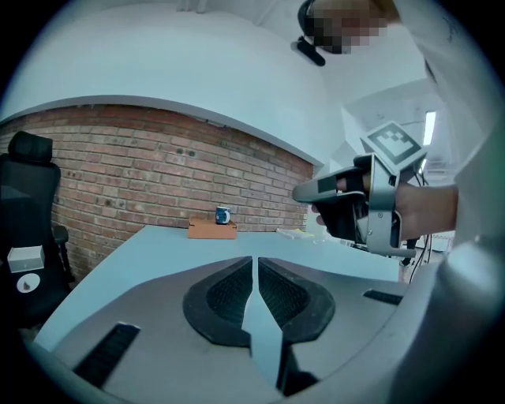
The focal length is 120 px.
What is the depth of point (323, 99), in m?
1.00
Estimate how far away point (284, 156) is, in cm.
92.7
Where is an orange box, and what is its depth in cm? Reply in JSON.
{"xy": [200, 227], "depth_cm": 52.3}
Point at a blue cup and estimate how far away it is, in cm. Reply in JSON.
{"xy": [222, 212], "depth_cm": 58.2}
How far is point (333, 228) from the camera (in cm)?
16.2
